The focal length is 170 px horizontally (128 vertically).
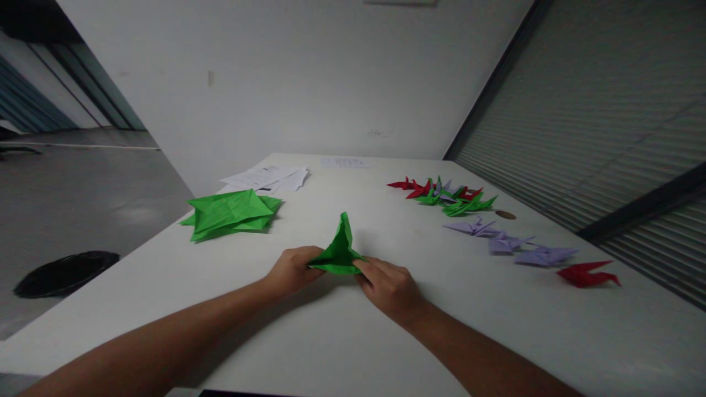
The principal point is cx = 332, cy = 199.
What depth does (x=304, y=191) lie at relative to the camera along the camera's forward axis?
0.665 meters

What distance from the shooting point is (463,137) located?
3.373 ft

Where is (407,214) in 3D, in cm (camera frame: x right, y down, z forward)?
(24.3, 6.6, 56.4)

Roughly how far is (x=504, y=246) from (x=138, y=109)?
1858mm

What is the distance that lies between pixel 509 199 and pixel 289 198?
84.6cm

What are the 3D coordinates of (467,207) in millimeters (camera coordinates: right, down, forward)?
(427, 36, 555)

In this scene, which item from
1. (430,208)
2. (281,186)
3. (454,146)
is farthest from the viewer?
(454,146)

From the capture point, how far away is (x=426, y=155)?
113.4 centimetres

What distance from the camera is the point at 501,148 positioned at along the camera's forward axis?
0.807 m

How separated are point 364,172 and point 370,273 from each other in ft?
2.273

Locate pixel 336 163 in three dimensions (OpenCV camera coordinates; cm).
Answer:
(2.4, -25.4, 94.7)

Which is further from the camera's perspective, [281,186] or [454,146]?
[454,146]

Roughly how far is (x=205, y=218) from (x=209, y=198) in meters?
0.104

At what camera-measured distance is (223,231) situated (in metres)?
0.457

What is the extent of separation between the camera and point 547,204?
2.104 feet

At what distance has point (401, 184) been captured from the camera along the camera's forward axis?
707mm

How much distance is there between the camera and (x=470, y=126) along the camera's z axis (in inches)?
39.08

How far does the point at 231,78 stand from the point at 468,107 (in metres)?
1.335

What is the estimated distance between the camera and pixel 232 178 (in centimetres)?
74.9

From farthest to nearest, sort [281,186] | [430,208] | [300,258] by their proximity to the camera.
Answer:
[281,186], [430,208], [300,258]

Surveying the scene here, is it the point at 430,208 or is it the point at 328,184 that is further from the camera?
the point at 328,184

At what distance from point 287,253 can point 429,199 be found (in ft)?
1.753

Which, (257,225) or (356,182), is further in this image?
(356,182)
